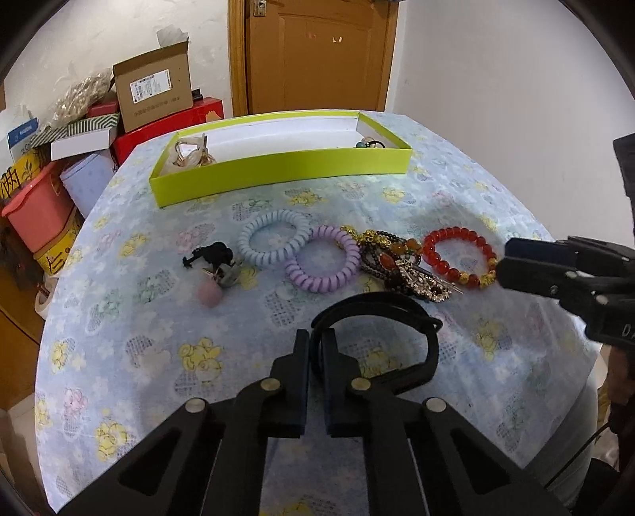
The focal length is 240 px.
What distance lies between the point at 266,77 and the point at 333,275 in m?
1.01

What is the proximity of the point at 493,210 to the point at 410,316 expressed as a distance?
22.1 cm

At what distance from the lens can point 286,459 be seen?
0.293ft

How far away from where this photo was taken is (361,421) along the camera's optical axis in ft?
0.21

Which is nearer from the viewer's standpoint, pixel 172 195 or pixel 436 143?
pixel 172 195

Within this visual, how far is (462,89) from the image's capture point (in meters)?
0.79

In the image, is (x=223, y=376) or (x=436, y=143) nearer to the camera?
(x=223, y=376)

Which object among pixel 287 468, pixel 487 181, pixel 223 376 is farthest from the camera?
pixel 487 181

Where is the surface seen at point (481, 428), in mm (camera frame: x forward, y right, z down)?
(93, 95, 88)

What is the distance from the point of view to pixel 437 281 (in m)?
0.15

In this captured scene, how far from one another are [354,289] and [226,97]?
100.9 cm

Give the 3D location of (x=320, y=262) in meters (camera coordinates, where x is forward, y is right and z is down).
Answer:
(0.165, 0.004, -0.007)

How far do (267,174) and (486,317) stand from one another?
22.1 cm

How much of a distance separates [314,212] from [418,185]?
134mm

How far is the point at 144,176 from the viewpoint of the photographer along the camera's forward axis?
0.25 m

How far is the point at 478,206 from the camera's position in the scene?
0.23m

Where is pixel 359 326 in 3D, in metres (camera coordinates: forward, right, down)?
(0.136, 0.026, 0.031)

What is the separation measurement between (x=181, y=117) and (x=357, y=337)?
83.5 cm

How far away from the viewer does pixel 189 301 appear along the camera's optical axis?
14.1cm

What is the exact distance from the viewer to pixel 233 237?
0.18m

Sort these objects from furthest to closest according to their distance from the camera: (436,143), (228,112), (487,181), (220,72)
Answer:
1. (228,112)
2. (220,72)
3. (436,143)
4. (487,181)

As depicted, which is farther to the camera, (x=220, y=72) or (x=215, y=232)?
(x=220, y=72)

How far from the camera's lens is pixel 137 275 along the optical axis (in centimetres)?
15.1
